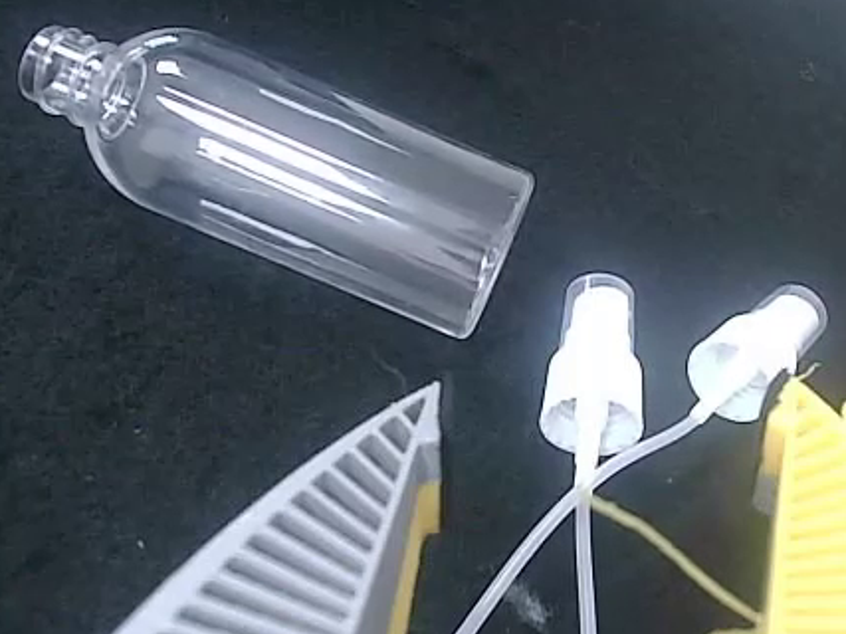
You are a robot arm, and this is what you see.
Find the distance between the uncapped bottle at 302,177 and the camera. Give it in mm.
Looks like 205 millimeters.

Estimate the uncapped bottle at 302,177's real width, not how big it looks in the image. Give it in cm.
Best guess: 4.5 centimeters.

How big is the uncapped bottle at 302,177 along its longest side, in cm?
About 12.1 centimeters.

